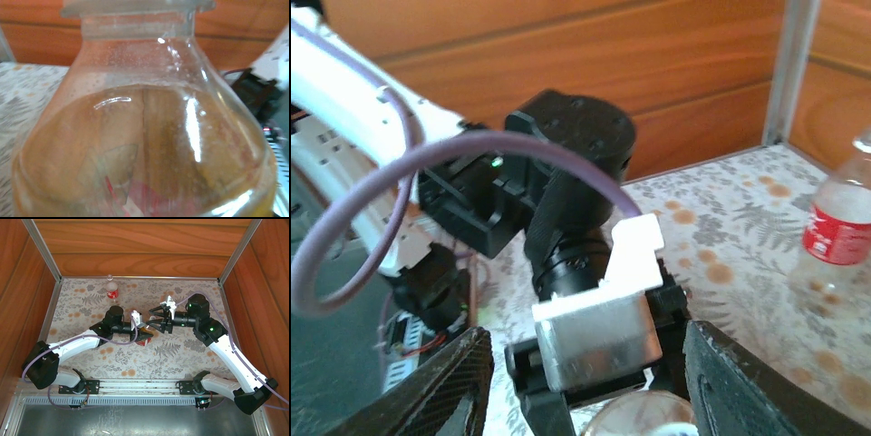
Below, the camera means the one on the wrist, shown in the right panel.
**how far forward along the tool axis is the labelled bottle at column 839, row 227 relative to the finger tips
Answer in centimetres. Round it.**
about 26 centimetres

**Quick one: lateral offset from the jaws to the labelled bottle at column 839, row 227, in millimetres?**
272 millimetres right

